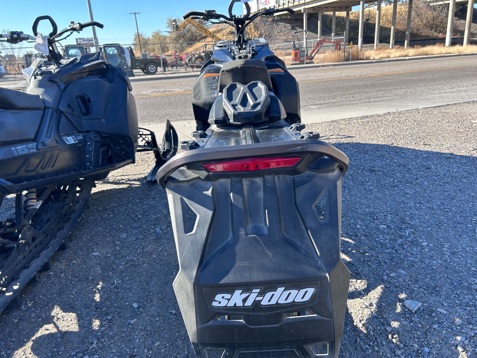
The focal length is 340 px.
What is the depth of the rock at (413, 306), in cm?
227.1
